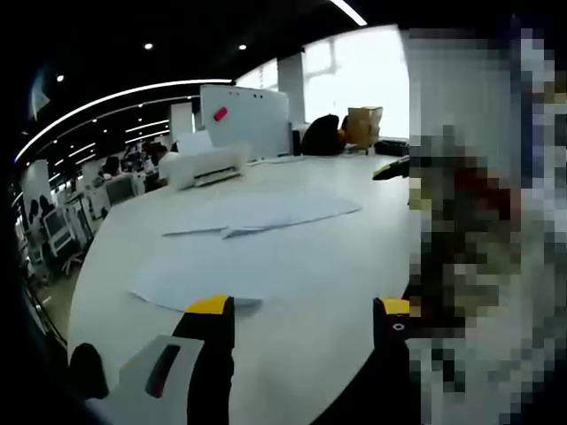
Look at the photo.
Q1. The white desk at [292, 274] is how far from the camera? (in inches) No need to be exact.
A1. That's 9 in.

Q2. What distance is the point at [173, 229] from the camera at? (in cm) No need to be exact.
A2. I'd estimate 36 cm.

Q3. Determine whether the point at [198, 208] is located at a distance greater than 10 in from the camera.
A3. Yes.

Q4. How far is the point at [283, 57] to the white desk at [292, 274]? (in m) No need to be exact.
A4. About 3.89 m, straight-line.

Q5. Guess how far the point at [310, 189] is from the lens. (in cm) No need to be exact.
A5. Somewhere near 57 cm.

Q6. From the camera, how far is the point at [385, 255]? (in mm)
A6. It's roughly 248 mm from the lens.

